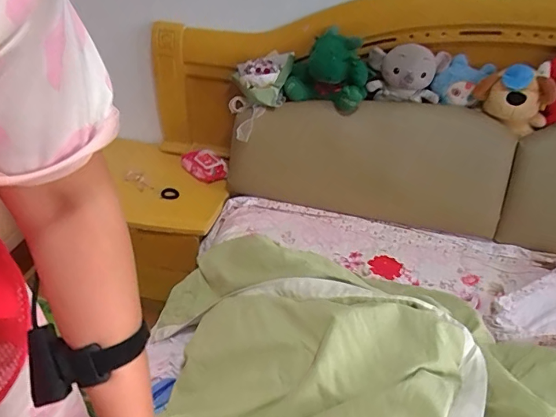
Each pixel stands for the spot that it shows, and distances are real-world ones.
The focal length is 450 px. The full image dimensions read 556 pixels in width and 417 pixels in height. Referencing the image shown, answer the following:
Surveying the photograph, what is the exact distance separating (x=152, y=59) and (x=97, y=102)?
1204 mm

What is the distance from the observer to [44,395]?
0.403 meters

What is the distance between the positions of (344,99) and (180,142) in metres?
0.629

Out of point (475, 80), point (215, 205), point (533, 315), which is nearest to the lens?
point (533, 315)

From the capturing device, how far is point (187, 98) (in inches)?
57.57

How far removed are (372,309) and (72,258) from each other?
18.00 inches

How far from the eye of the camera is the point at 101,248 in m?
0.378

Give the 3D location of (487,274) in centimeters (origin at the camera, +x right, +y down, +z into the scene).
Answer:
(54.2, 17.1, 115.8)

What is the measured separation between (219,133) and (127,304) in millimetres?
1085

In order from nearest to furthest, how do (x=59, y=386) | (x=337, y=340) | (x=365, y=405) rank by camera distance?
1. (x=59, y=386)
2. (x=365, y=405)
3. (x=337, y=340)

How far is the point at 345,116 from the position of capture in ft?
3.951

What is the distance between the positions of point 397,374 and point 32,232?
458mm

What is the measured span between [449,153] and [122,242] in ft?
3.920

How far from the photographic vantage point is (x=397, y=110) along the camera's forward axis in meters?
1.308

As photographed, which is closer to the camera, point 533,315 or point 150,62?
point 533,315

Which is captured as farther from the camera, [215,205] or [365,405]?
[215,205]

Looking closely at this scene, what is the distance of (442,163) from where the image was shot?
4.623 ft

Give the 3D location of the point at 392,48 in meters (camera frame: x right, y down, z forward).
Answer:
(0.292, -0.408, 1.145)

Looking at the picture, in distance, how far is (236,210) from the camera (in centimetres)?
133.1

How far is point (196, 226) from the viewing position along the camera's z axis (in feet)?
4.146

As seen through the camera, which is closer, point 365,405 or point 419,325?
point 365,405

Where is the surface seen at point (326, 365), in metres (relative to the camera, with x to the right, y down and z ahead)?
(0.067, 0.213, 0.612)

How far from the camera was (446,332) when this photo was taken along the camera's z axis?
0.638 meters
